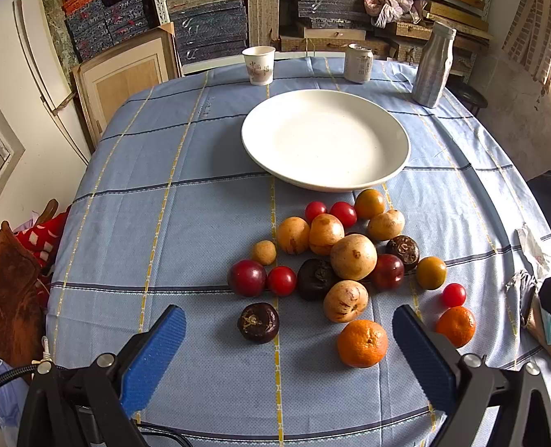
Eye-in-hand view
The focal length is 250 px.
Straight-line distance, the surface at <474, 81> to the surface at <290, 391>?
2.041 meters
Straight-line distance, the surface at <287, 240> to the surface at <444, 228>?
0.217 meters
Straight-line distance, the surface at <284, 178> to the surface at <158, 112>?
0.391 meters
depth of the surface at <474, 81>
1.140 meters
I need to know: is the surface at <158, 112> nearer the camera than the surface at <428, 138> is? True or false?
false
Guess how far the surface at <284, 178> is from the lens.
0.300 meters
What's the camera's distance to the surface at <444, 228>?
0.287 meters
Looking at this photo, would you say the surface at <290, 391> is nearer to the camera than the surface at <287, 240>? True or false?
true
